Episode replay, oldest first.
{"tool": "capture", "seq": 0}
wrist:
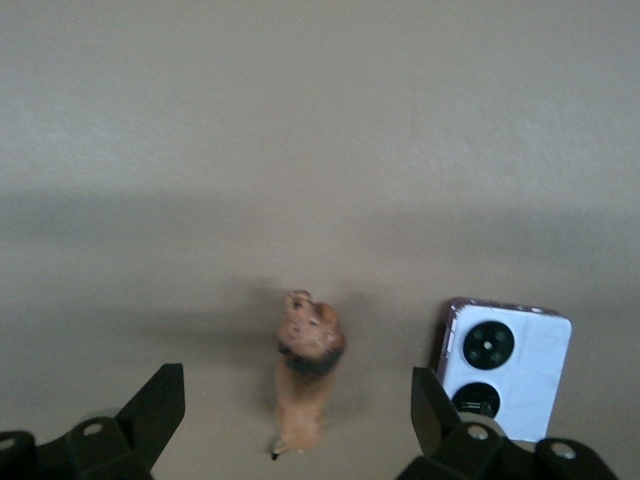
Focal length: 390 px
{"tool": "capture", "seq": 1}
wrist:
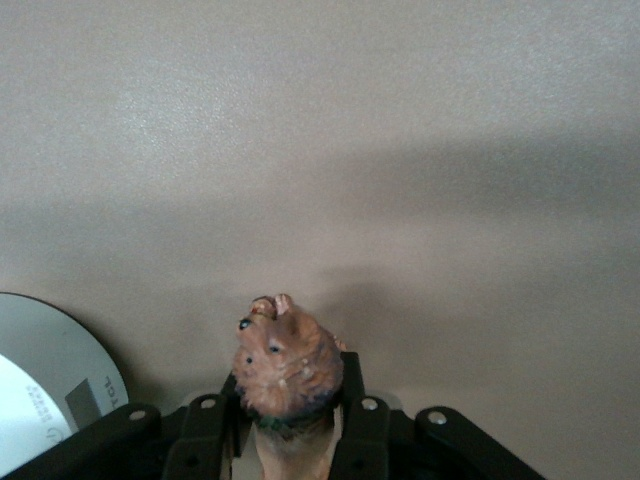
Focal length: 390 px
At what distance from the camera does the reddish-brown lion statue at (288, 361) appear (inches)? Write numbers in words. Four inches
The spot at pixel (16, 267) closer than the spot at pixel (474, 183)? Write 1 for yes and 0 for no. 0
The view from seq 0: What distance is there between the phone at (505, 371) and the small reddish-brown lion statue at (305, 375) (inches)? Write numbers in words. Five inches
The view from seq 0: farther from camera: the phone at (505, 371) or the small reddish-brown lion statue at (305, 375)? The phone
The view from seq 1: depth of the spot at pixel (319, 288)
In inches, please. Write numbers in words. Seven inches
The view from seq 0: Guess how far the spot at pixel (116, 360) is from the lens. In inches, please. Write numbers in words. Ten inches
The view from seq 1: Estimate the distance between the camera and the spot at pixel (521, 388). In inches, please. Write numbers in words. Seven inches
